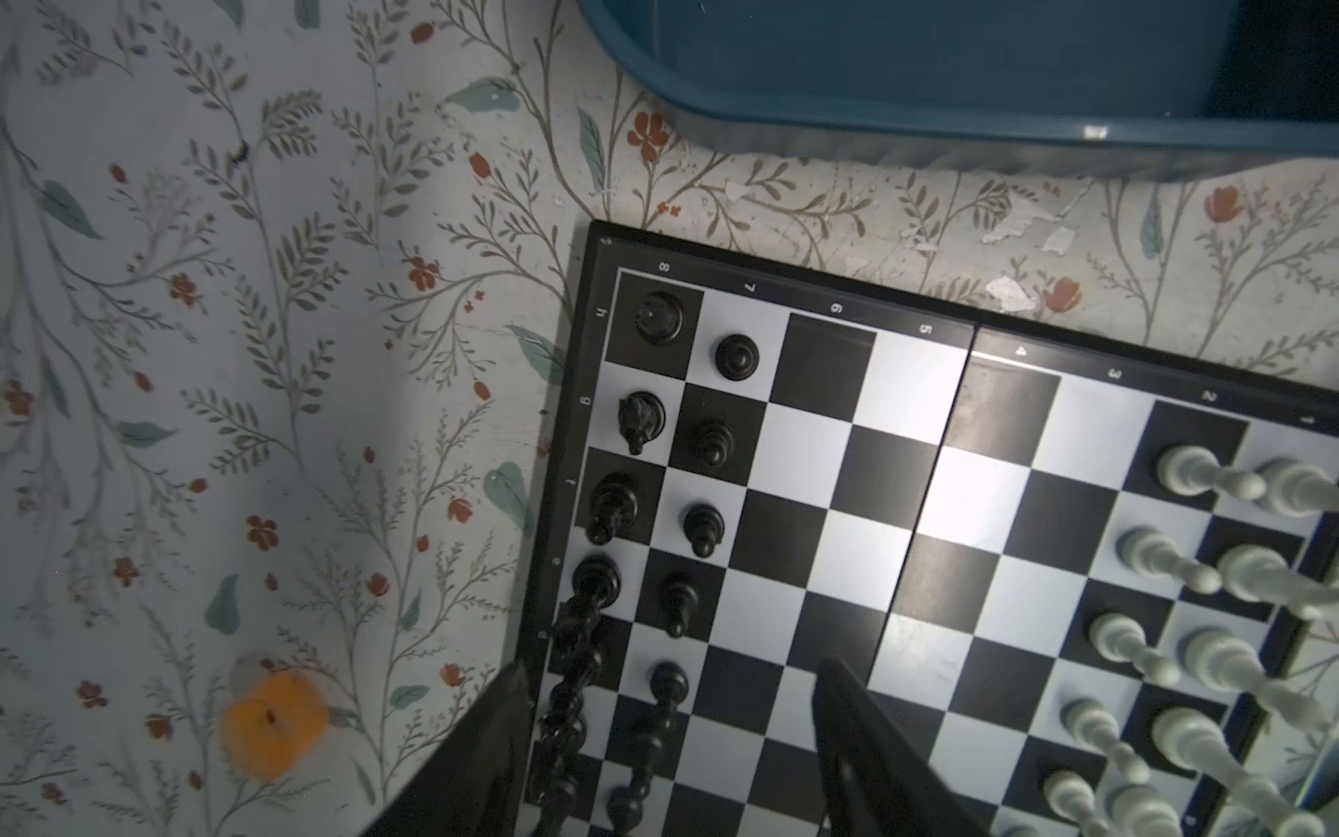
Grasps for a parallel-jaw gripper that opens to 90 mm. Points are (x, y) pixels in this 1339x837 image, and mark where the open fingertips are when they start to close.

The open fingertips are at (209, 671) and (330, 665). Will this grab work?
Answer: No

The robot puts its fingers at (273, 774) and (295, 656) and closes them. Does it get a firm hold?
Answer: Yes

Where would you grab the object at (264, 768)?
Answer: [[241, 668], [324, 764]]

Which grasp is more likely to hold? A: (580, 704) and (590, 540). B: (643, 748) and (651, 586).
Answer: A

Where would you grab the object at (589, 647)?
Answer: [[561, 714], [613, 529]]

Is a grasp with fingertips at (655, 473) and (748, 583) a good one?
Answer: Yes

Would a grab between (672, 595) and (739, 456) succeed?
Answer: No

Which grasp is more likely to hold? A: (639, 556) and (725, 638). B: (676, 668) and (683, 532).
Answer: A

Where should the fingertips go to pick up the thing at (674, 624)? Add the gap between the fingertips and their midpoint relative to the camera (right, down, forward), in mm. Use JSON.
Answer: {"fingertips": [[626, 557], [732, 647]], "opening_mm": 53, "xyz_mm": [4, 67, 185]}

